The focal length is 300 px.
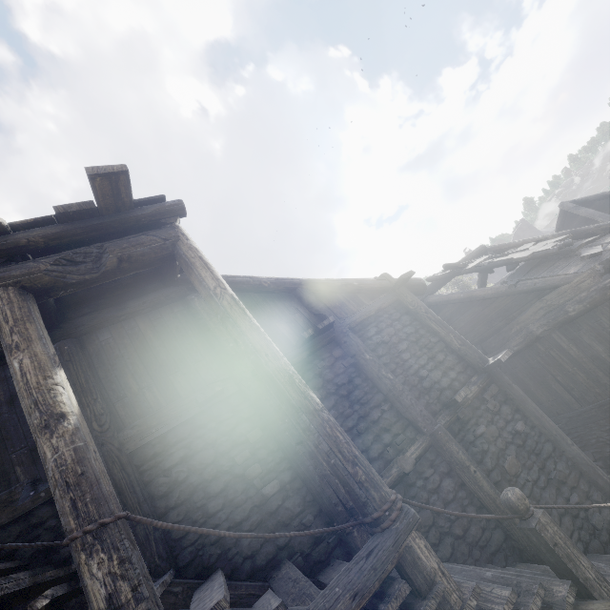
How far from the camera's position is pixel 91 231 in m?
4.42

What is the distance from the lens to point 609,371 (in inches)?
311

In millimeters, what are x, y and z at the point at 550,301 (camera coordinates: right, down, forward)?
(6878, -93, 8547)

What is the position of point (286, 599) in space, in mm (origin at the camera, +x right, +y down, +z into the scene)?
(-222, 3531, 3650)

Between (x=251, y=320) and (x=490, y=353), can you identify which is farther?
(x=490, y=353)

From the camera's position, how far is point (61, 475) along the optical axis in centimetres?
282

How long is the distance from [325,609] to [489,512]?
4.38 meters

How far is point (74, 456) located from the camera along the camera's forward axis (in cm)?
293

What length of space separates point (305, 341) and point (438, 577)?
163 inches

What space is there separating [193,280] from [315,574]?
15.6 feet

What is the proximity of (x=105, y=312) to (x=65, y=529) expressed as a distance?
14.1 ft

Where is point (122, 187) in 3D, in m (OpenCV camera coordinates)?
(-2.55, -1.65, 4.27)

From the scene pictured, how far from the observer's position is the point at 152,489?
472cm

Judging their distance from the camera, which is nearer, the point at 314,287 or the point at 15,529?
the point at 15,529

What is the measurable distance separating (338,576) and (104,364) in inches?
199

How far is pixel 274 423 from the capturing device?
559 centimetres

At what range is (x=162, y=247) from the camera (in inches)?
186

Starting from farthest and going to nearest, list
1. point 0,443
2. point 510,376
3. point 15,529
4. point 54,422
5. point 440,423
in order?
point 510,376, point 440,423, point 0,443, point 15,529, point 54,422

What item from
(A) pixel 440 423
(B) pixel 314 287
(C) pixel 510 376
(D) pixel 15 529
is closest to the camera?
(D) pixel 15 529

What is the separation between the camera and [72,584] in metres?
2.67

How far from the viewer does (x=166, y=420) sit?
527 cm

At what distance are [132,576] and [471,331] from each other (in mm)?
11353

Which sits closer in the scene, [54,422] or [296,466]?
[54,422]
